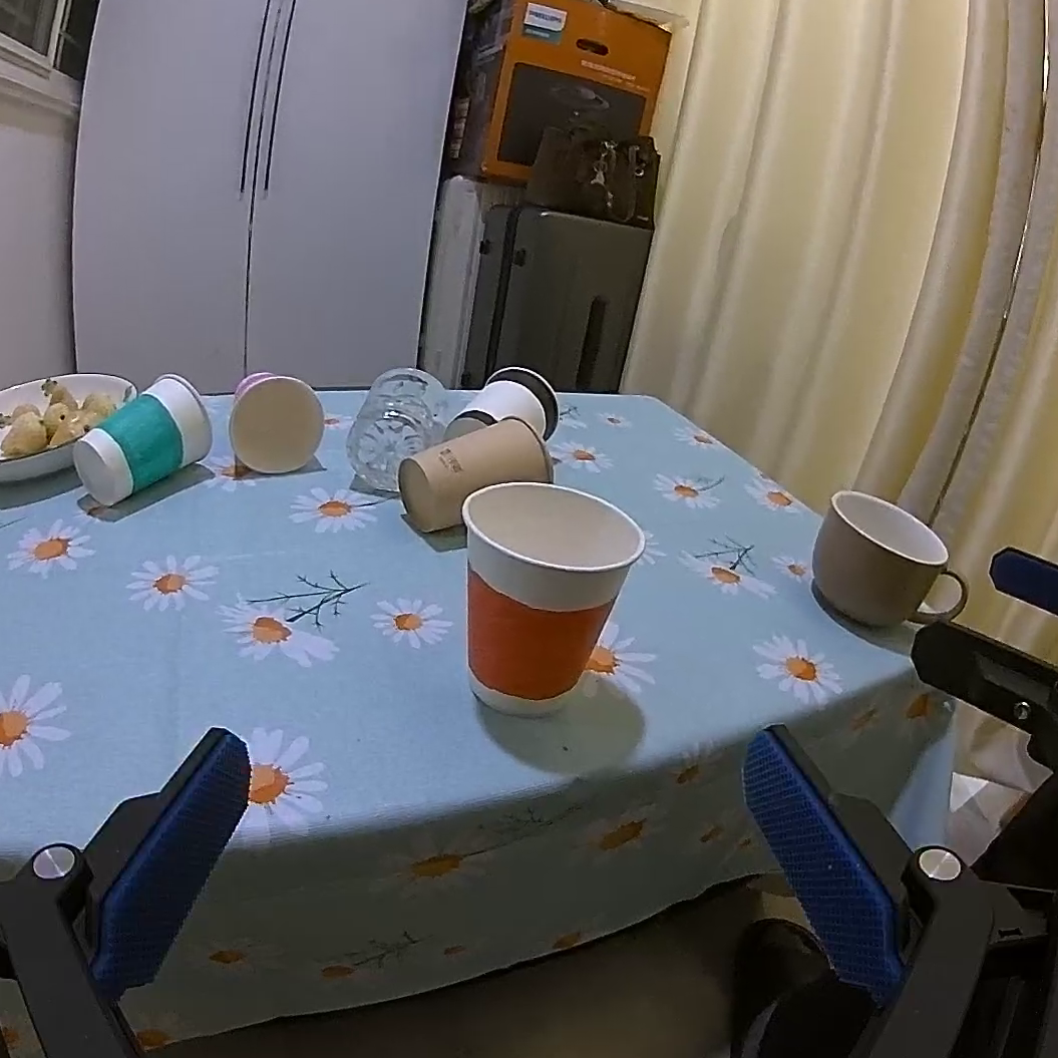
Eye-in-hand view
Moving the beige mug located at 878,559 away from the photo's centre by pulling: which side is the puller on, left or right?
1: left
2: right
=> 2
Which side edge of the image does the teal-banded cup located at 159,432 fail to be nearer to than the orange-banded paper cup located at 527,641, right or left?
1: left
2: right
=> 2
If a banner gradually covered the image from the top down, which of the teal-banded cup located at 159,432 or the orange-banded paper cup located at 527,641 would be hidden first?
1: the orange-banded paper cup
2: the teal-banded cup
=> 2
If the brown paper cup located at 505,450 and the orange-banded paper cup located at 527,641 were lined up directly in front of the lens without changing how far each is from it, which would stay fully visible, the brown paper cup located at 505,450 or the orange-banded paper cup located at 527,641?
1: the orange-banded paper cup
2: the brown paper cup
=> 1
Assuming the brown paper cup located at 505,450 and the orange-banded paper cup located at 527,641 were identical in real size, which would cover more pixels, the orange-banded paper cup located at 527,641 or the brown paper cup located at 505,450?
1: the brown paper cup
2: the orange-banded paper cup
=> 2
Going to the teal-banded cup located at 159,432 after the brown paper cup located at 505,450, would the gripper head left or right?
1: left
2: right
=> 1
